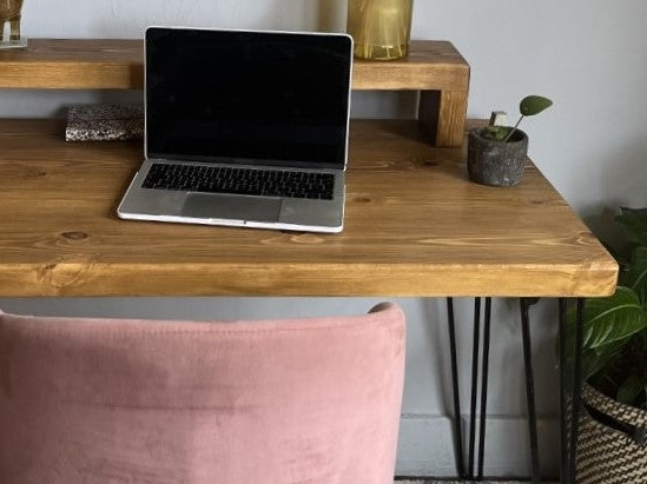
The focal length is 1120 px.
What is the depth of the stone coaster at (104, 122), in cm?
177.3
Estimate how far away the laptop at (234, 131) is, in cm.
163.8
